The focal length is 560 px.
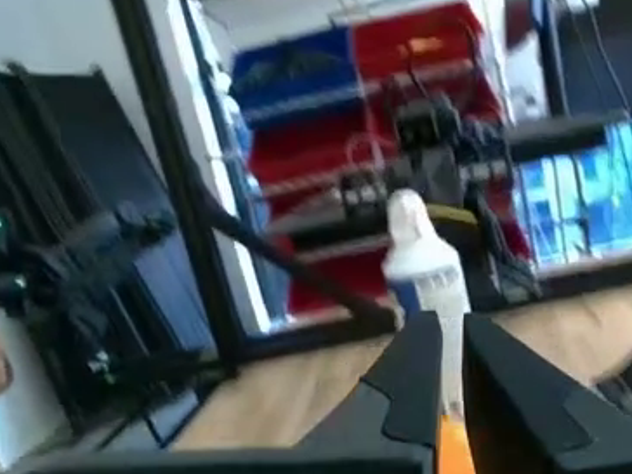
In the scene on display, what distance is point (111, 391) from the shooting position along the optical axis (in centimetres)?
90.4

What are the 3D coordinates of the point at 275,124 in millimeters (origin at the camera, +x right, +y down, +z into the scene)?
(-179, -525, 2695)

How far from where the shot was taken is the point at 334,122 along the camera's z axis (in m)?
2.656

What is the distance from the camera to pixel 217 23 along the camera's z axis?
2.941 m

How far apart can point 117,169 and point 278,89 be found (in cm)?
90.8

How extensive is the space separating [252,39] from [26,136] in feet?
3.680

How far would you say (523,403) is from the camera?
66 mm

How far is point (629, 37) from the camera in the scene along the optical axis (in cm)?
322.1

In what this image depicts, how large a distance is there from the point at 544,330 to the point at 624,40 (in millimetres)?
3335

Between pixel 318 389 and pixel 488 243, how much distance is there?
0.948 ft

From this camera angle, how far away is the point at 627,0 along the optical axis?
3176mm

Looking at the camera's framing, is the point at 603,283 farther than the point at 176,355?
No

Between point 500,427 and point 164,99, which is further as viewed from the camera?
point 164,99

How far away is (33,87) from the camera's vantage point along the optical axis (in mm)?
2608

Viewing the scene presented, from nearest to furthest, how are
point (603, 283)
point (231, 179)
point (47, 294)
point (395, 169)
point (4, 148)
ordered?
point (395, 169) < point (603, 283) < point (47, 294) < point (4, 148) < point (231, 179)

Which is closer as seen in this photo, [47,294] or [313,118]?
[47,294]

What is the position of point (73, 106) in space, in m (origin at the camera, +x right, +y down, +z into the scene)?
(-1.082, -0.591, 2.766)

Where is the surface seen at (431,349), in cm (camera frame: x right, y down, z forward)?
(1.7, 1.7, 8.3)

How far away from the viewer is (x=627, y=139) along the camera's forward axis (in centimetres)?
329.8

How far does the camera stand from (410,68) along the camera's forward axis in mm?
2480

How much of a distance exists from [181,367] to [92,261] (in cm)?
19.7

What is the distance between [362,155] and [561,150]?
1516 mm

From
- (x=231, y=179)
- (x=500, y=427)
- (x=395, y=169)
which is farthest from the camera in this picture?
(x=231, y=179)
